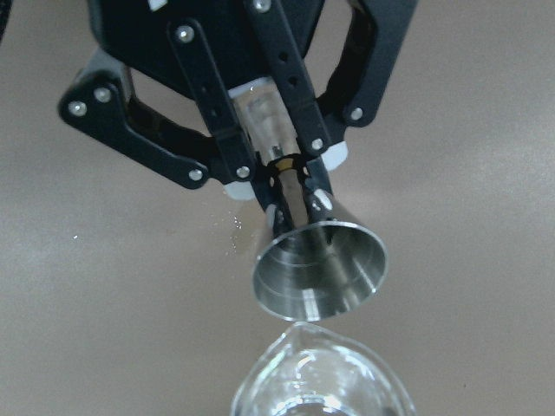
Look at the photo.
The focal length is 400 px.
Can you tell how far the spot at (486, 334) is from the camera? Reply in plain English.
The spot at (486, 334) sits about 0.349 m away.
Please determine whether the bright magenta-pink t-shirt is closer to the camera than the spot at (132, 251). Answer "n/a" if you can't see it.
n/a
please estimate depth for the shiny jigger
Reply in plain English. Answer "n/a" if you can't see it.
It's roughly 0.164 m from the lens.
